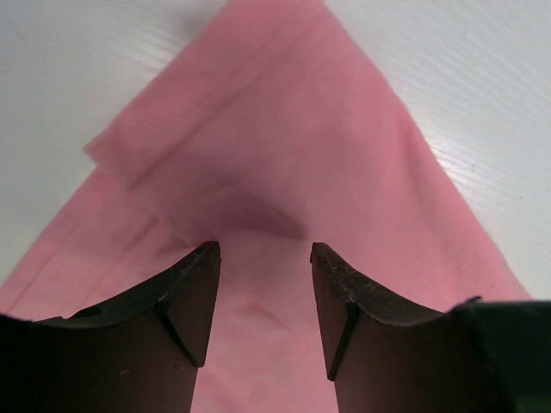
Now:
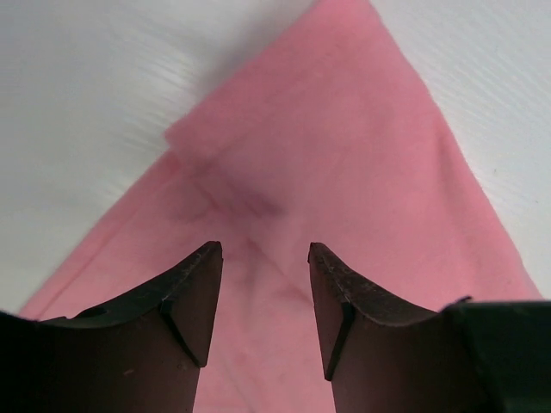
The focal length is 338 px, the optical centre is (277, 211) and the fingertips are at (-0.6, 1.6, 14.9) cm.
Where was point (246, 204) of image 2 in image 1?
[191, 219]
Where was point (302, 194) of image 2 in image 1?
[255, 204]
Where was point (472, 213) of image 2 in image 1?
[448, 214]
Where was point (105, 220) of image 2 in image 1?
[40, 243]
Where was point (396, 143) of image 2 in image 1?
[356, 142]
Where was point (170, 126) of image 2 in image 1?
[91, 140]
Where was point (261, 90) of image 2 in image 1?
[193, 92]
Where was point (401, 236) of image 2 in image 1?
[371, 243]
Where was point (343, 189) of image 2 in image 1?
[300, 196]
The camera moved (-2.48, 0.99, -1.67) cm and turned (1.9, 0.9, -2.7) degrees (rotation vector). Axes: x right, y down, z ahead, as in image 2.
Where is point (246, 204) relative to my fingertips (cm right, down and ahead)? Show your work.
Match in image 1: (191, 219)
Lens distortion: small
Without the rotation = (191, 219) rotated by (-1.9, -0.9, 2.7) degrees = (185, 226)
Disparity in x = 185 - 246 = -61 px
Pixels from centre = 185 - 277 = -92 px
Depth = (focal length · move right - pixels from centre · move ahead) / disparity = (338 · (-2.48) - (-92) · (-1.67)) / (-61) = (-838.24 - 153.64) / (-61) = -991.88 / (-61) = 16.3 cm
Right of the camera = (x - centre x) · depth / focal length = (246 - 277) · 16.3 / 338 = -1.5 cm
Down from the camera = (y - centre y) · depth / focal length = (204 - 211) · 16.3 / 338 = -0.3 cm
Offset = (right, down, depth) - fingertips = (-1.5, -0.3, 16.3) - (-0.6, 1.6, 14.9) = (-0.9, -1.9, 1.4) cm
Between the fingers? no
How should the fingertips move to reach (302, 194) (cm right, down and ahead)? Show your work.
Match in image 1: (255, 204)
Lens distortion: small
Without the rotation = (255, 204) rotated by (-1.9, -0.9, 2.7) degrees = (250, 214)
Disparity in x = 250 - 302 = -52 px
Pixels from centre = 250 - 277 = -27 px
Depth = (focal length · move right - pixels from centre · move ahead) / disparity = (338 · (-2.48) - (-27) · (-1.67)) / (-52) = (-838.24 - 45.09) / (-52) = -883.33 / (-52) = 17.0 cm
Right of the camera = (x - centre x) · depth / focal length = (302 - 277) · 17.0 / 338 = 1.3 cm
Down from the camera = (y - centre y) · depth / focal length = (194 - 211) · 17.0 / 338 = -0.9 cm
Offset = (right, down, depth) - fingertips = (1.3, -0.9, 17.0) - (-0.6, 1.6, 14.9) = (1.9, -2.5, 2.1) cm
Between the fingers? no
